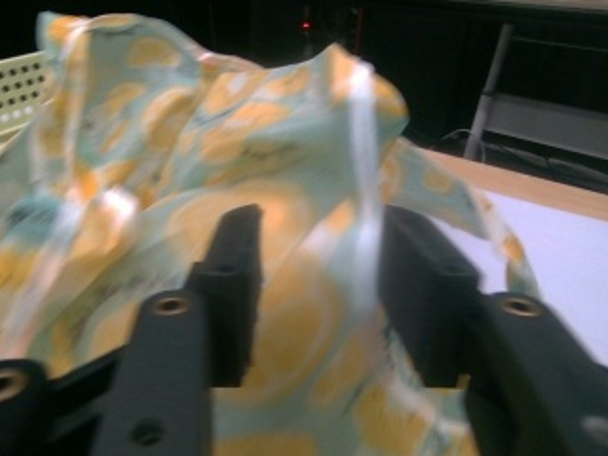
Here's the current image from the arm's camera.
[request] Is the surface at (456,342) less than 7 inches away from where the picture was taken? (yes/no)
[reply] yes
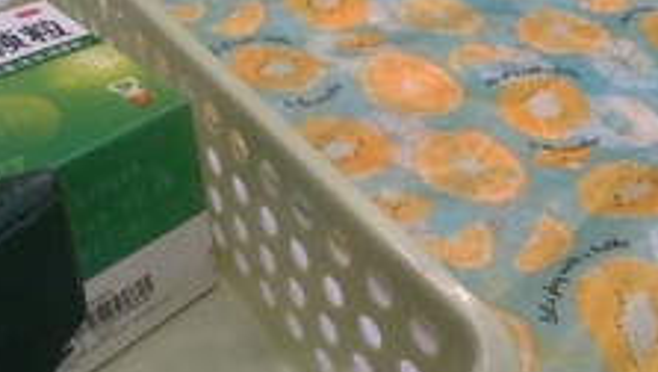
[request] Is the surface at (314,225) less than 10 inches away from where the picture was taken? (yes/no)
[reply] yes
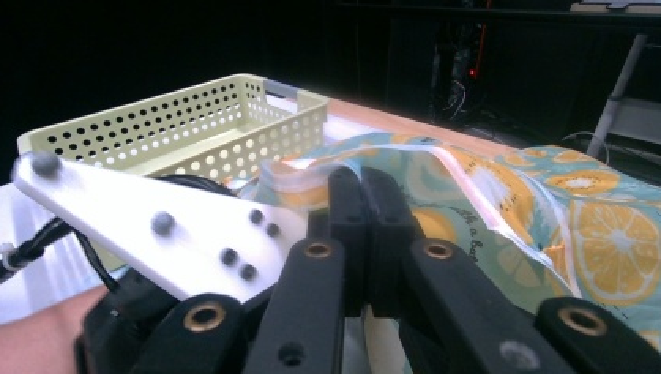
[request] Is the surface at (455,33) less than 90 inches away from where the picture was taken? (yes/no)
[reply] yes
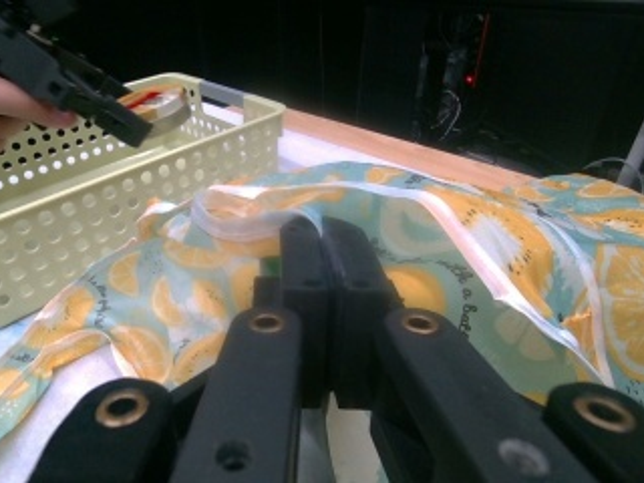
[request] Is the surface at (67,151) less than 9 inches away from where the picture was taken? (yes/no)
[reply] no
